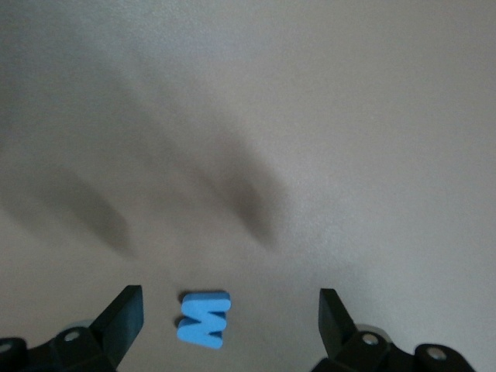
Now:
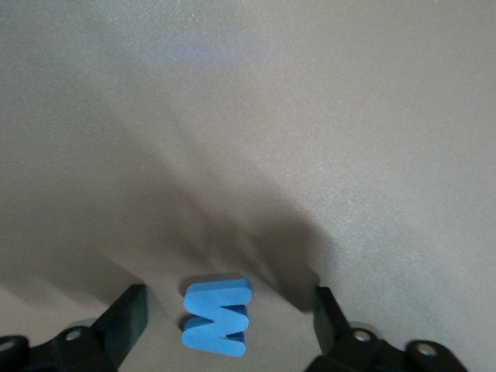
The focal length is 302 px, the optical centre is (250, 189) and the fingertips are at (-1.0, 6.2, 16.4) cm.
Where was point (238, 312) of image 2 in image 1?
[219, 317]
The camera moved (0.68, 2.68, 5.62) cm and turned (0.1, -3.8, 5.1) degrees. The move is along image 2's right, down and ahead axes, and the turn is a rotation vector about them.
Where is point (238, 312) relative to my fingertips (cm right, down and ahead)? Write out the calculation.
Same point in image 1: (219, 317)
Lens distortion: small, but the parallax is too slight for a reliable depth
Estimated depth ≈ 13.8 cm
Right of the camera = (x - centre x) × depth / focal length = (238 - 250) × 13.8 / 302 = -0.5 cm
Down from the camera = (y - centre y) × depth / focal length = (312 - 189) × 13.8 / 302 = 5.6 cm
Offset = (right, down, depth) - fingertips = (-0.5, 5.6, 13.8) - (-1.0, 6.2, 16.4) = (0.5, -0.6, -2.6) cm
Between the fingers? maybe
